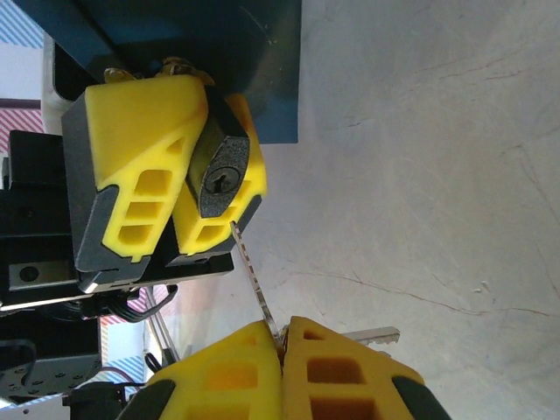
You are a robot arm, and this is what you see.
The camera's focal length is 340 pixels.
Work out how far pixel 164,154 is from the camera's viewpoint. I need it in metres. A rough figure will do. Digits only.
0.10
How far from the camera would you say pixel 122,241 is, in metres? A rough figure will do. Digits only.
0.11
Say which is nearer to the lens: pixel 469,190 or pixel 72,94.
pixel 469,190
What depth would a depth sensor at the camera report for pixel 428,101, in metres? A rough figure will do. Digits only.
0.14
